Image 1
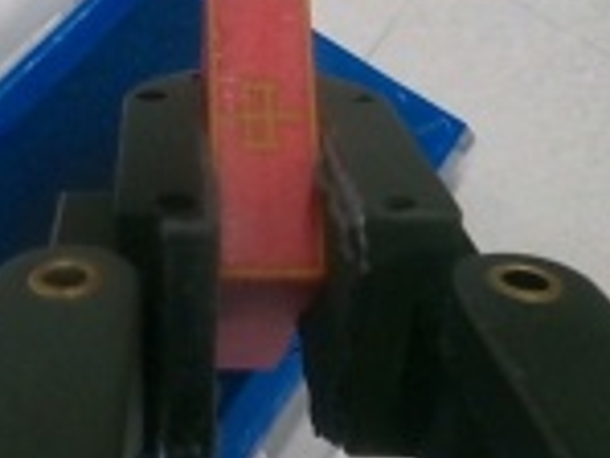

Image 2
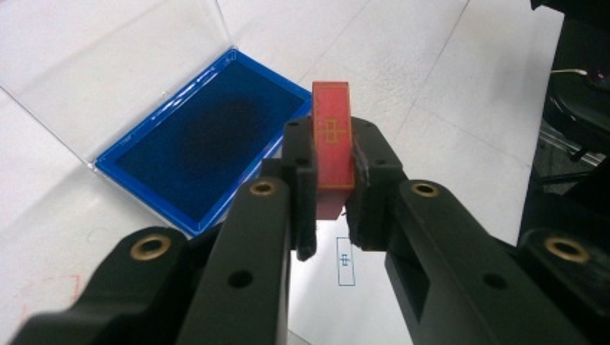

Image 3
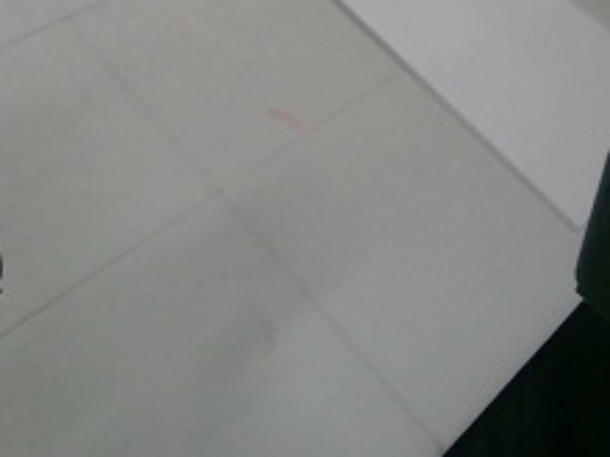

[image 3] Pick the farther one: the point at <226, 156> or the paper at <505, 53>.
the paper at <505, 53>
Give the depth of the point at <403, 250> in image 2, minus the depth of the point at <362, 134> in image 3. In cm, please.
-14.7 cm
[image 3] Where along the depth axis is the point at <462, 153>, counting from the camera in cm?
approximately 23.5 cm
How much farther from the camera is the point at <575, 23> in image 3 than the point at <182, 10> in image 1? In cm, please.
9.4 cm
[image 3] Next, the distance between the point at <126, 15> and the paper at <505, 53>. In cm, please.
approximately 16.0 cm
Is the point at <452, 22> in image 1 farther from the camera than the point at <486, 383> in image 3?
yes
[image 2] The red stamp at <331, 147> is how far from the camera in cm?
approximately 9.9 cm
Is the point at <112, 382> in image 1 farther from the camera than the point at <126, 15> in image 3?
no
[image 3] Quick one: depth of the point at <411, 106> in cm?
approximately 24.0 cm
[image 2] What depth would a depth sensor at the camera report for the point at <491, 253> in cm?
approximately 5.9 cm
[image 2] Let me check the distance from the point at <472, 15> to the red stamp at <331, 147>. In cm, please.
approximately 34.8 cm
